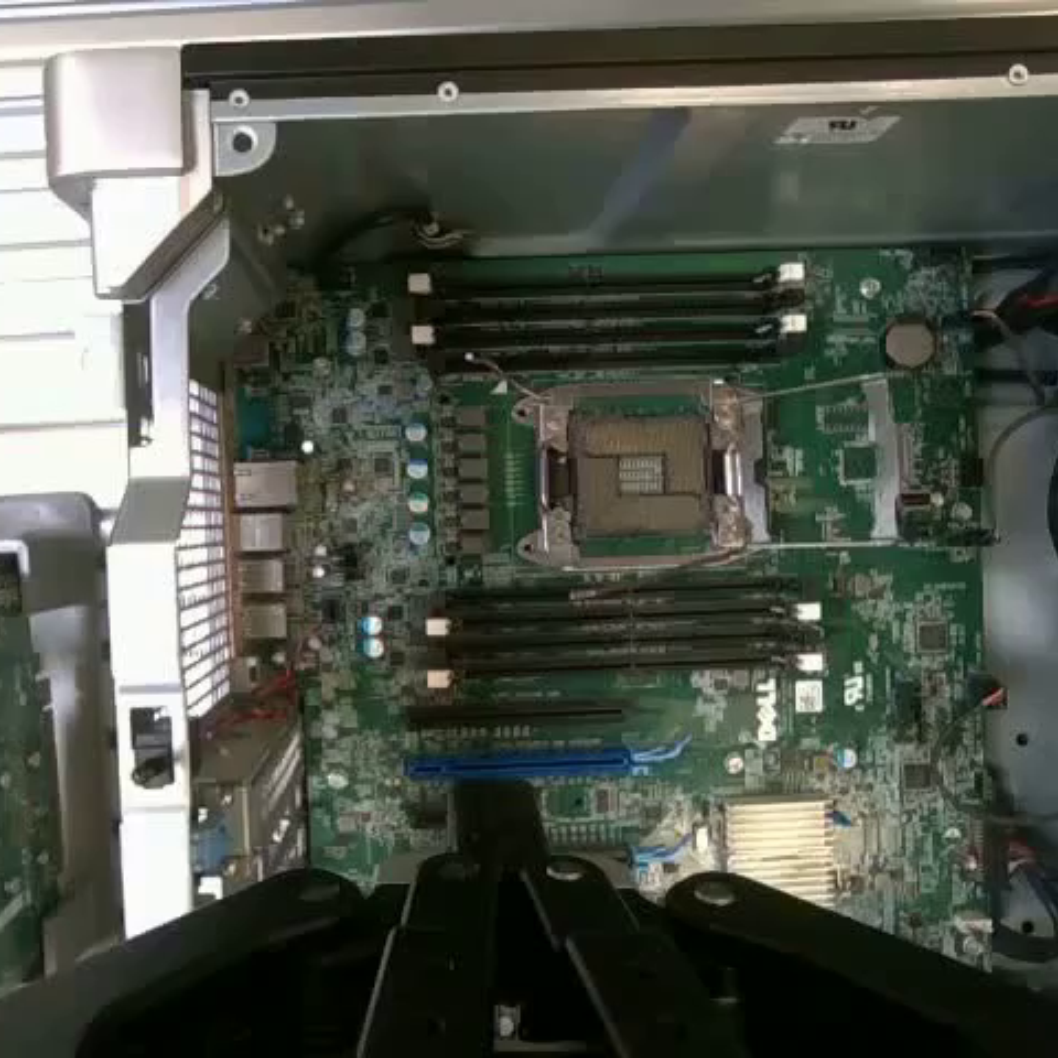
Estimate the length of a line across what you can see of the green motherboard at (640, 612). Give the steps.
True size ≈ 28.4 cm
Edge pixels: (290, 621), (982, 605)
Size in pixels = √((982 − 290)² + (621 − 605)²) = 692 px
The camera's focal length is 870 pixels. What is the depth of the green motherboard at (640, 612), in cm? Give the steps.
Depth = focal length × true size / size in pixels = 870 × 28.4 / 692 = 35.7 cm
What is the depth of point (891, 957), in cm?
8.7
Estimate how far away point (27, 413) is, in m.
0.375
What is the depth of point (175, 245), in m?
0.217
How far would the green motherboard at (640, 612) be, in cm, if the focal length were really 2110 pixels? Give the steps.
Depth = focal length × true size / size in pixels = 2110 × 28.4 / 692 = 86.6 cm
